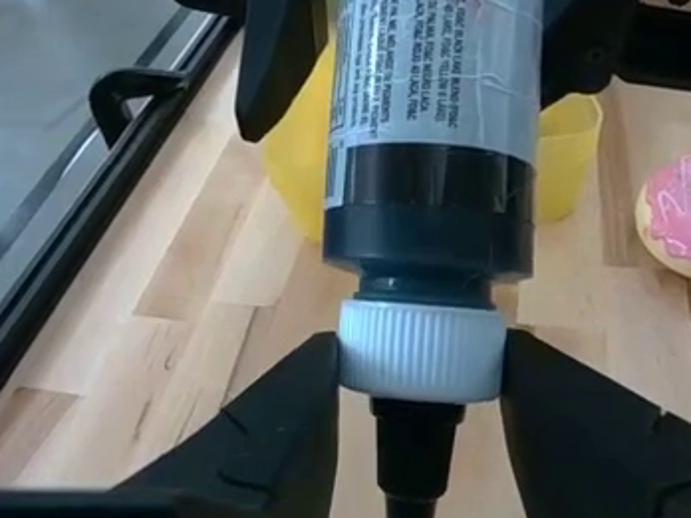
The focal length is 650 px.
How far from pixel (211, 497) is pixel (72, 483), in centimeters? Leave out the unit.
29.7
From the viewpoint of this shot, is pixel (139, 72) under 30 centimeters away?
No
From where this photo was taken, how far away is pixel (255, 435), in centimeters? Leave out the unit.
7.0
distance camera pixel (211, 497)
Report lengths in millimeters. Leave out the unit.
57
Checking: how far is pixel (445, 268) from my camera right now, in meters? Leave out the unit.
0.094
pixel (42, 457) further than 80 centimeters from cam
No
